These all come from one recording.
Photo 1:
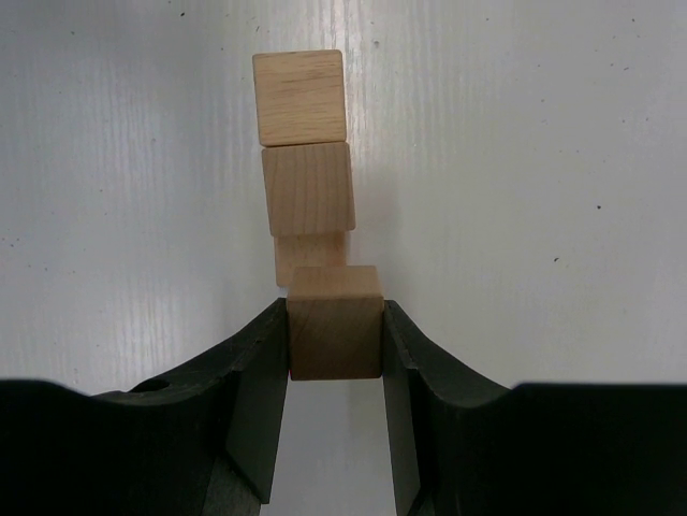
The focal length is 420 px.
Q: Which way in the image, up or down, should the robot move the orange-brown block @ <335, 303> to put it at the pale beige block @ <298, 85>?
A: up
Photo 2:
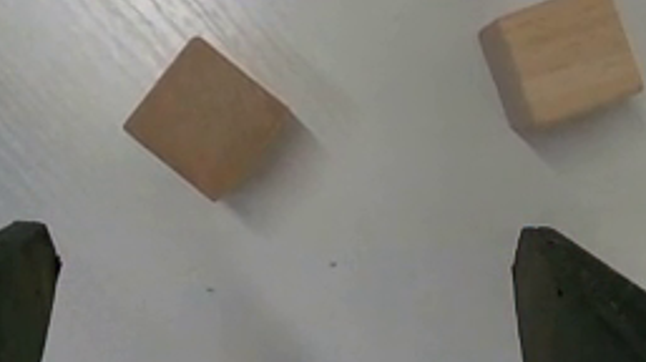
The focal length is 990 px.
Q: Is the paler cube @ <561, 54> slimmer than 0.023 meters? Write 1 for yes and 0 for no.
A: 0
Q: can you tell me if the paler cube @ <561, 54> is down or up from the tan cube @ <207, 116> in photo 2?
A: up
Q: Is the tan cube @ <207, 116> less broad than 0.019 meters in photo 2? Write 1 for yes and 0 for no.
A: 0
